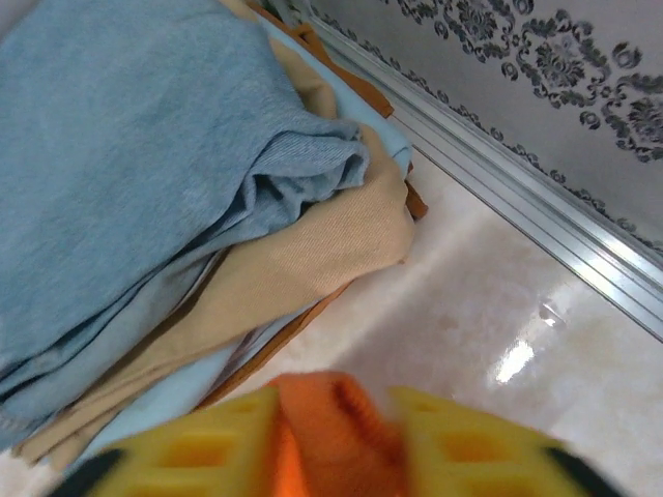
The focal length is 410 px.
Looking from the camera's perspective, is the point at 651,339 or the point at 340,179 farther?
the point at 651,339

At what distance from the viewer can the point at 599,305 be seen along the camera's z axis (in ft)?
0.841

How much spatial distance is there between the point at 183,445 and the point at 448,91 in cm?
34.5

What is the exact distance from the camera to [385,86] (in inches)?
14.76

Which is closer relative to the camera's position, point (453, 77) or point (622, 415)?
point (622, 415)

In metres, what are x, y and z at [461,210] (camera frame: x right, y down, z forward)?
(0.095, -0.031, 0.297)

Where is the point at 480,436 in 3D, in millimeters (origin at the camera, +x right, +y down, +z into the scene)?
(26, 32, 71)

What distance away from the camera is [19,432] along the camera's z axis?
0.243m

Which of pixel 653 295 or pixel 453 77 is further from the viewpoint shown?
pixel 453 77

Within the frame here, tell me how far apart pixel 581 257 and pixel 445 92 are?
17.3cm

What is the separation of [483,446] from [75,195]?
25.3 cm

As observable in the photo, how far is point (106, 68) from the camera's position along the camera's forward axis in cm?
25.8

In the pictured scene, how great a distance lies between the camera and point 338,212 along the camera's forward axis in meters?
0.213

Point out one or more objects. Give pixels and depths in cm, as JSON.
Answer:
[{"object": "patterned wall", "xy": [497, 53], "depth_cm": 25.7}, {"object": "metal rail", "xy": [487, 176], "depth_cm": 32.3}]

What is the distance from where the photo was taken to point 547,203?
30.5 centimetres

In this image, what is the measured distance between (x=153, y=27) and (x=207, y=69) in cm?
8.2

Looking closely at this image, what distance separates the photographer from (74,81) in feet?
0.882

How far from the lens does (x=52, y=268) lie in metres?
0.234
